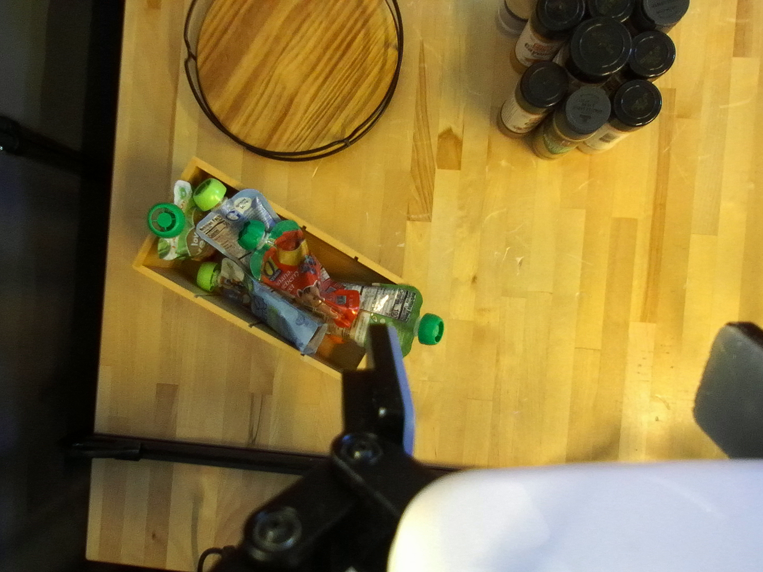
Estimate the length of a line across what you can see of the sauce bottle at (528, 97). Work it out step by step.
True span: about 3.9 cm
Edge pixels: (516, 86), (547, 113)
Apparent span = sqrt((547 - 516)^2 + (113 - 86)^2) = 41 px
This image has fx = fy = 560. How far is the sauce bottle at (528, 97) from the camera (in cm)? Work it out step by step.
Depth = focal length * true span / apparent span = 560 * 3.9 / 41 = 53.3 cm
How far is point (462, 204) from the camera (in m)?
0.637
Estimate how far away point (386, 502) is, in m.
0.094
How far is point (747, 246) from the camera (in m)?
0.609
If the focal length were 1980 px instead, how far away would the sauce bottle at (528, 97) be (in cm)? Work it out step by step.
Depth = focal length * true span / apparent span = 1980 * 3.9 / 41 = 188.3 cm
